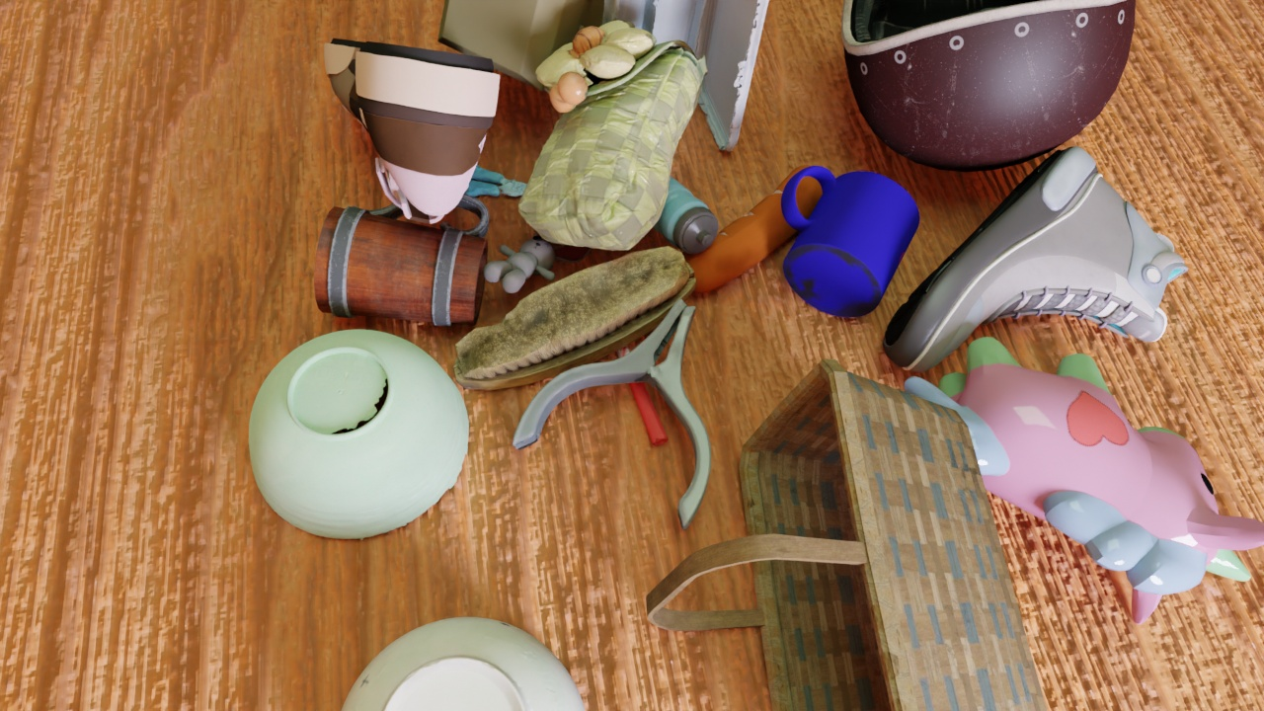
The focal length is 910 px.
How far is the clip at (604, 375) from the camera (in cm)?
64.2
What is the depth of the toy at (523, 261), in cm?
70.1
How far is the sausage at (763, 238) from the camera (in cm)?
73.8
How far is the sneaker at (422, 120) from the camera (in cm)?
68.7
